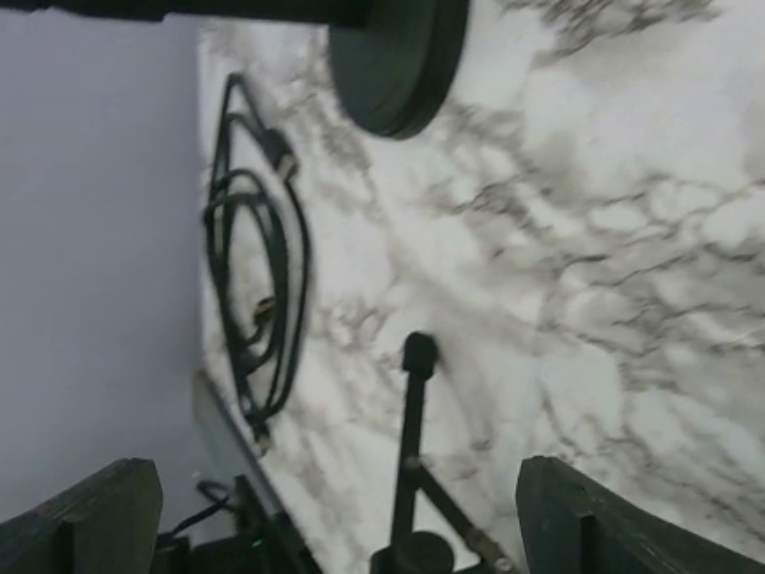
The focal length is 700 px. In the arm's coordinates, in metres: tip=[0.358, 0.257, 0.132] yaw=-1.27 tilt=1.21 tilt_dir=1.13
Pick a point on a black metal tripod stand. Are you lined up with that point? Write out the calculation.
Black metal tripod stand: at (391, 7)
Spot straight below the gripper: (700, 408)
Offset right in the picture ≈ -0.145 m
Offset up in the picture ≈ 0.147 m
Picture right, in the arm's axes = (cos(yaw), sin(yaw)) = (cos(-1.27), sin(-1.27)) = (0.296, -0.955)
Picture up, in the arm's axes = (-sin(yaw), cos(yaw)) = (0.955, 0.296)
Move = offset right * picture right + offset up * picture up = -0.145 * (0.296, -0.955) + 0.147 * (0.955, 0.296) = (0.097, 0.182) m
Target = tip + move = (0.358, 0.257) + (0.097, 0.182) = (0.455, 0.439) m
Length of the move = sqrt(0.097^2 + 0.182^2) = 0.206 m
Lined up (within 0.02 m)? 0.206 >= 0.02, so no
